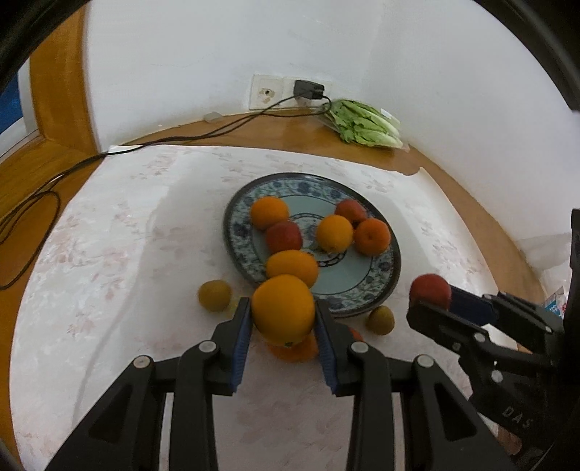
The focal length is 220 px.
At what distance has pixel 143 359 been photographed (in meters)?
0.065

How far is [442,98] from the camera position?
0.395 metres

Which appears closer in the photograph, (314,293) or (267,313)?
(267,313)

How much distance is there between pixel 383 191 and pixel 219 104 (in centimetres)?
36.4

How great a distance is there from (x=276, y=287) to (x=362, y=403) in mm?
69

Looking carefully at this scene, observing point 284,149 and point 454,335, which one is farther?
point 284,149

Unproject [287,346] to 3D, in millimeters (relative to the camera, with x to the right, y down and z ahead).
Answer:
(3, 52, 109)

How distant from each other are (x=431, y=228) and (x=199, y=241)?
31.3 cm

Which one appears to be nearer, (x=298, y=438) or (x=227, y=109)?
(x=298, y=438)

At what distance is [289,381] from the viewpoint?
5.30 inches

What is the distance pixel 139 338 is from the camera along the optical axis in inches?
5.09

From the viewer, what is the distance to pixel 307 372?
0.461 ft

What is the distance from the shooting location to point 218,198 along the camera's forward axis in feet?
0.767

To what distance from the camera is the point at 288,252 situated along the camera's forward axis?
0.160m

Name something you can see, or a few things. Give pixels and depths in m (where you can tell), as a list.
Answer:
- blue patterned plate [381, 287]: 0.182 m
- white floral cloth [127, 254]: 0.168 m
- black cable [53, 180]

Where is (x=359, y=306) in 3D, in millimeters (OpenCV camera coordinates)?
(62, 47, 165)

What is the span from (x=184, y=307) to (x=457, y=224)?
406 millimetres

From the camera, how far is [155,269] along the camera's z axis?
16.7 cm
